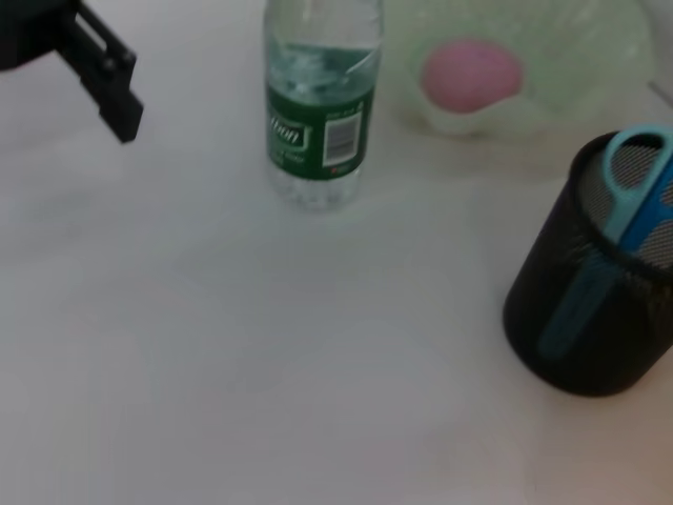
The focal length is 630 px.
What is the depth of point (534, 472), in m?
0.30
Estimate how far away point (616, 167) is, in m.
0.29
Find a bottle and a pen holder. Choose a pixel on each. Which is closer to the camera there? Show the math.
Bottle: at (319, 104), depth ≈ 33.8 cm
Pen holder: at (593, 306), depth ≈ 28.4 cm
Depths: 28.4 < 33.8
Answer: pen holder
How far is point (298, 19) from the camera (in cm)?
31.8
